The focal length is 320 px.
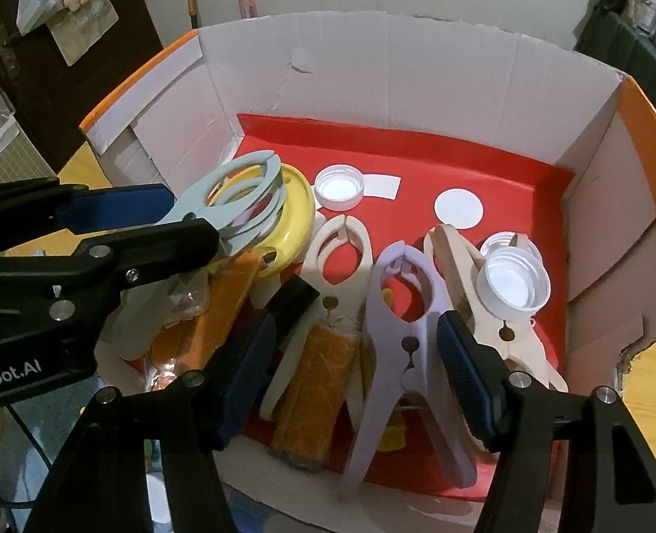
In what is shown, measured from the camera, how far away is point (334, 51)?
159 millimetres

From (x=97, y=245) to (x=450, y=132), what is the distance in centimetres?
19.7

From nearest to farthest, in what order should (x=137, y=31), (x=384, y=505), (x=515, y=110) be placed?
(x=384, y=505)
(x=515, y=110)
(x=137, y=31)

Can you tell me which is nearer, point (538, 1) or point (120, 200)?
point (120, 200)

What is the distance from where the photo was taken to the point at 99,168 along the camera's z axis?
14.2 cm

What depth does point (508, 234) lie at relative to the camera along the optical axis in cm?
16.2

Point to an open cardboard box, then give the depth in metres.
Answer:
(407, 72), 0.155 metres

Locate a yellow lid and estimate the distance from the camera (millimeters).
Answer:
(297, 215), 158 millimeters

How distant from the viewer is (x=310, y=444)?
120 mm

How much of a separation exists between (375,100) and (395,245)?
0.10 m

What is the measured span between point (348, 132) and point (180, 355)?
0.18 metres

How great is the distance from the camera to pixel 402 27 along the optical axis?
0.432 ft

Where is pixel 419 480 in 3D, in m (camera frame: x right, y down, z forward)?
(0.039, 0.101, 0.119)

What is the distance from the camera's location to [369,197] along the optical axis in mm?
206

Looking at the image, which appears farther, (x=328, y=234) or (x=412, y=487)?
(x=328, y=234)

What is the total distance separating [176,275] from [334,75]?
15.0 centimetres

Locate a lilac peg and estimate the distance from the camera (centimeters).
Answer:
(403, 343), 12.5 centimeters

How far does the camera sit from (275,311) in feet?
0.47

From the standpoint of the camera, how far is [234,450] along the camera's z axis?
4.87 inches

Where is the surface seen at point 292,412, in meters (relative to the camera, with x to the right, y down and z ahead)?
(-0.016, 0.064, 0.127)
